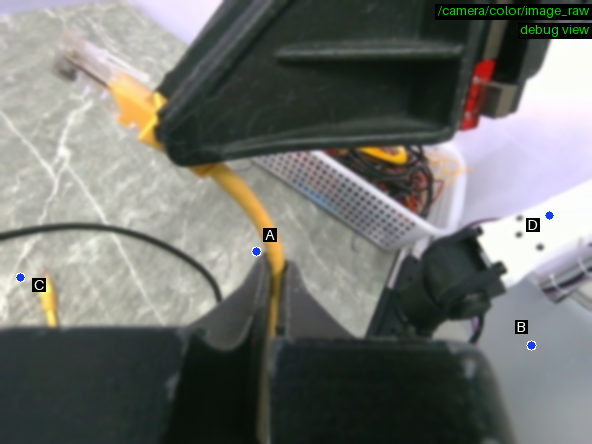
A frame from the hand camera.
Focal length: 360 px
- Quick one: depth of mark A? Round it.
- about 46 cm
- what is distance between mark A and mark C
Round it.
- about 24 cm
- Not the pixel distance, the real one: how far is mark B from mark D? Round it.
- about 32 cm
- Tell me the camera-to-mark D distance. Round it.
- about 36 cm
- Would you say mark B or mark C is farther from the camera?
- mark B
